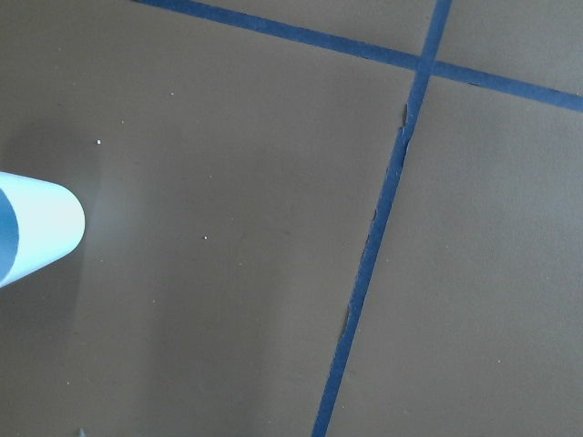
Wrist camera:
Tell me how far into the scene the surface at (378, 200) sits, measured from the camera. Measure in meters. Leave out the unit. 0.298
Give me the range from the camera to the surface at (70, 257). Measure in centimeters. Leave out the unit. 31.5
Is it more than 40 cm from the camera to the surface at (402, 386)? No.
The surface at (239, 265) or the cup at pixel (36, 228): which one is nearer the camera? cup at pixel (36, 228)
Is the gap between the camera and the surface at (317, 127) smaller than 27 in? Yes.
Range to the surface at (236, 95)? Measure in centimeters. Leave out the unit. 29.9
